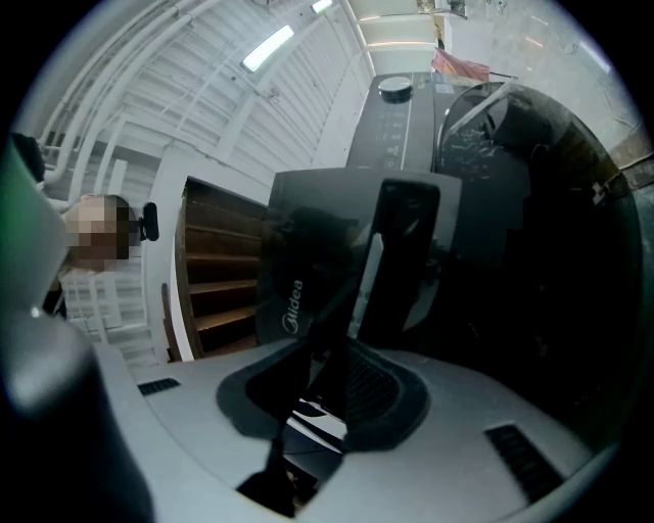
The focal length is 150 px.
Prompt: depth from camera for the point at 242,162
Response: approximately 1.55 meters

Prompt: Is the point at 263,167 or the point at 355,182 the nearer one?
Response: the point at 355,182

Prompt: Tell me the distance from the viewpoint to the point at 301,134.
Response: approximately 2.19 meters

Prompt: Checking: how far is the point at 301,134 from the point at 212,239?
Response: approximately 2.31 meters

